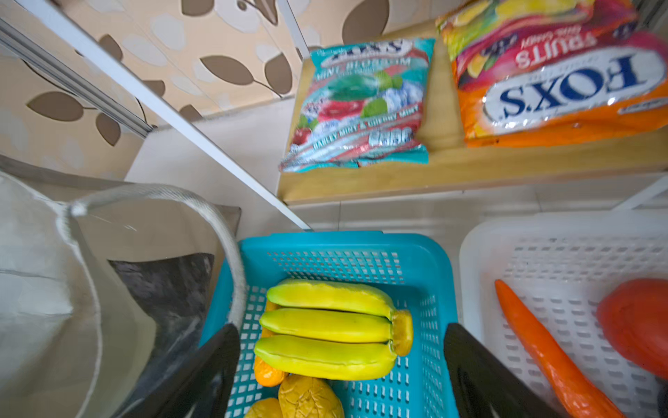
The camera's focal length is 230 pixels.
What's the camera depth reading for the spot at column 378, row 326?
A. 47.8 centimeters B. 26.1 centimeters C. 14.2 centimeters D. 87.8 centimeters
B
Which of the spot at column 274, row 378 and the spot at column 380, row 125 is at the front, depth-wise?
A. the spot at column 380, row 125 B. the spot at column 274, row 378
A
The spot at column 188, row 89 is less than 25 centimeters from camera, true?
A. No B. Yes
A
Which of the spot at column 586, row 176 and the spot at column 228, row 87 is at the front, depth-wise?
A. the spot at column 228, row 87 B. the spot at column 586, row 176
B
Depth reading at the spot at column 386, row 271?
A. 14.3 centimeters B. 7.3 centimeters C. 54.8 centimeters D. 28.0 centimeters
D
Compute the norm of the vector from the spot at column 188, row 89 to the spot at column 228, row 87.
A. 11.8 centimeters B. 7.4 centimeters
A
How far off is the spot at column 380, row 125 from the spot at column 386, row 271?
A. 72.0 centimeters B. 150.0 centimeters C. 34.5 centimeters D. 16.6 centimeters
D
